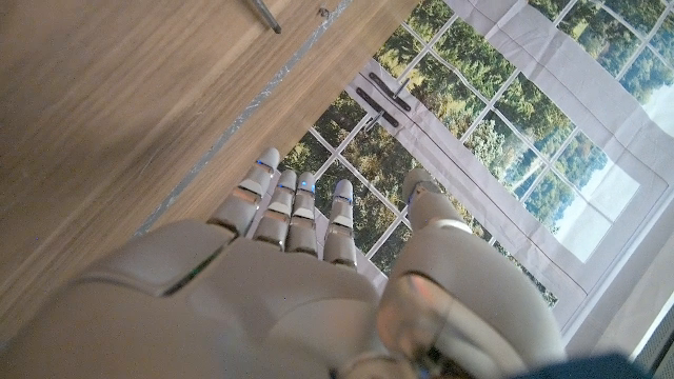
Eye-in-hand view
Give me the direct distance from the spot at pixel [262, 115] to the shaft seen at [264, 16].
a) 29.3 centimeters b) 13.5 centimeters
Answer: b
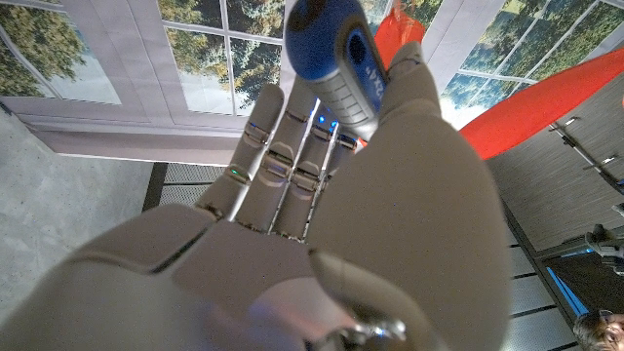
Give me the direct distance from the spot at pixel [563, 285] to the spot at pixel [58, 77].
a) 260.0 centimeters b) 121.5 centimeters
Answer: a
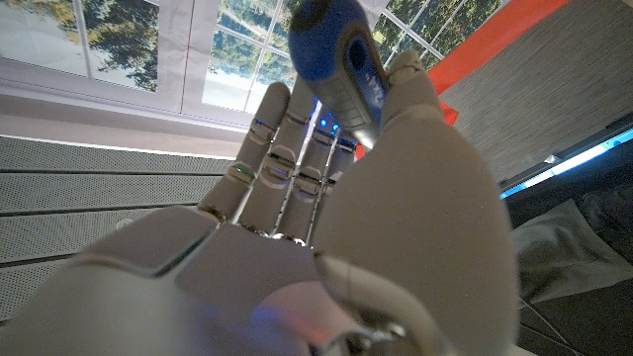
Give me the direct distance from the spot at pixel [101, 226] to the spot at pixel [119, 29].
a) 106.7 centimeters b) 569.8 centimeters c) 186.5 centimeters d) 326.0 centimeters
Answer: a
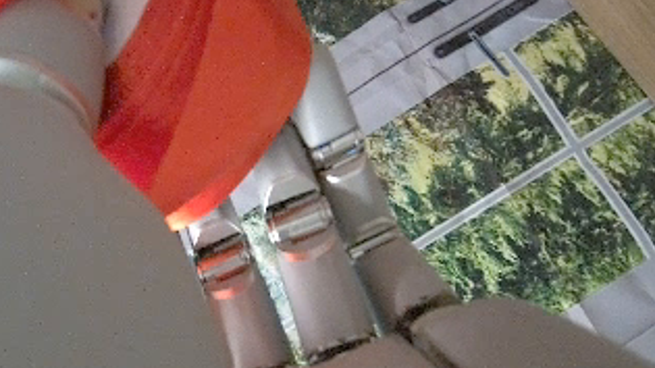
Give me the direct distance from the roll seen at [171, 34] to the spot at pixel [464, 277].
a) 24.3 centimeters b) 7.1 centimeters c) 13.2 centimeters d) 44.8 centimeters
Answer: d
